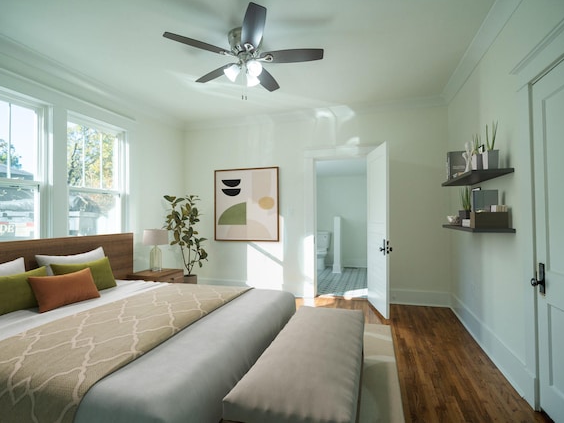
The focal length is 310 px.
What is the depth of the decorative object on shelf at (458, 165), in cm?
288.9
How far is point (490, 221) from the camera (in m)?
2.277
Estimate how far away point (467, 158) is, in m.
2.618
